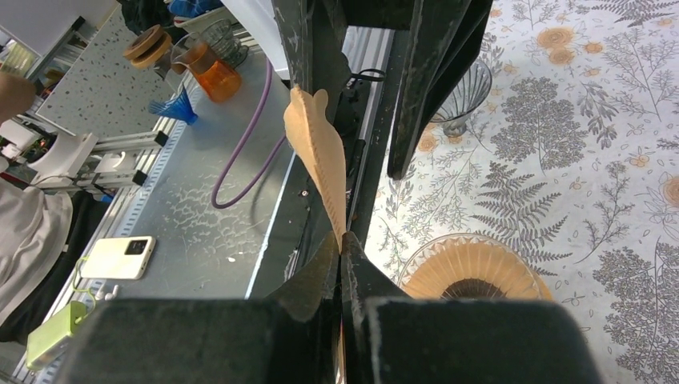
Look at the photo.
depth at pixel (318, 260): 11 centimetres
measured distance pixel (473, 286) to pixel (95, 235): 77 centimetres
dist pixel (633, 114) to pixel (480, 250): 28 centimetres
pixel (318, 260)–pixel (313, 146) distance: 4 centimetres
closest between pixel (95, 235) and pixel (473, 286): pixel (473, 286)
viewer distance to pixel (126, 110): 198 centimetres
